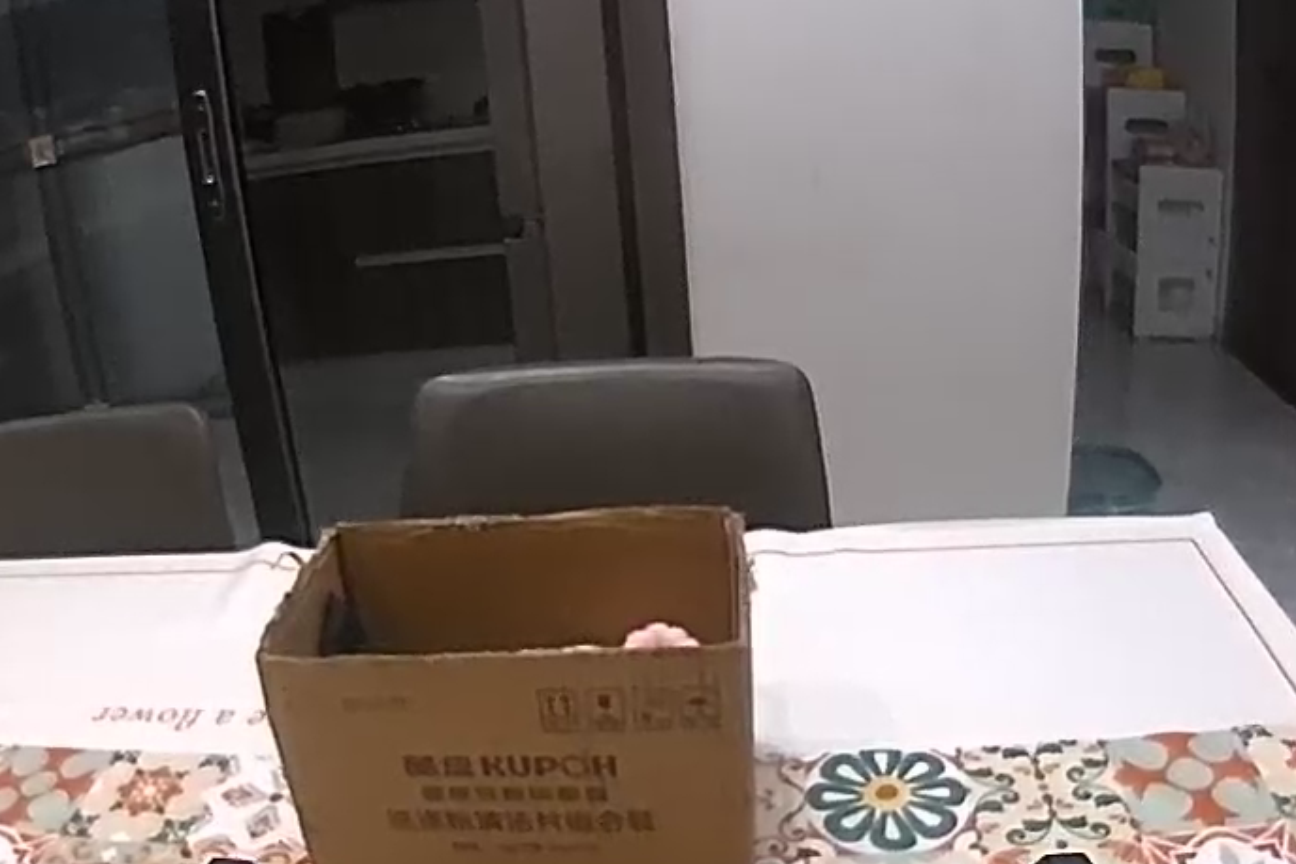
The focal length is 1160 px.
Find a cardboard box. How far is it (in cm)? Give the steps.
Pixel: (464, 720)
Endpoints: (270, 713), (750, 697)
Size in the image = sqrt((750 - 270)^2 + (713 - 697)^2) = 480 px
True size ≈ 22.9 cm
Distance from the camera = focal length * true size / size in the image = 1160 * 22.9 / 480 = 55.3 cm
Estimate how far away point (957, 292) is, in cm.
164.5
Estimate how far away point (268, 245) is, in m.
3.644
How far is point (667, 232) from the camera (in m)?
1.647
